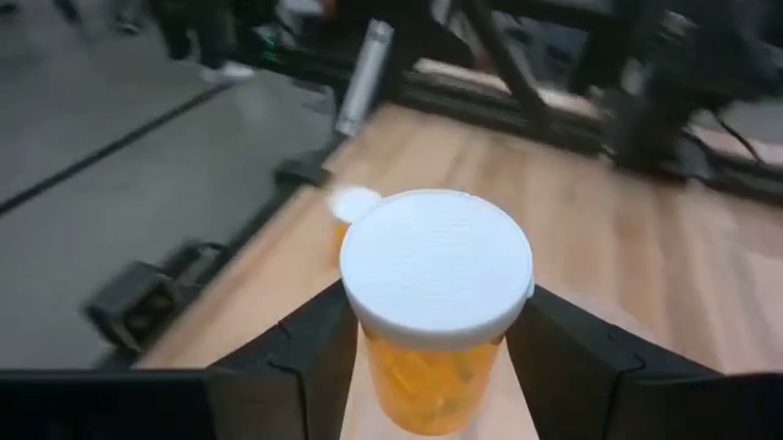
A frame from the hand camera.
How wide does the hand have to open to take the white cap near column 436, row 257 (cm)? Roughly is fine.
4
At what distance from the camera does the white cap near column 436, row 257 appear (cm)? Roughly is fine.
9
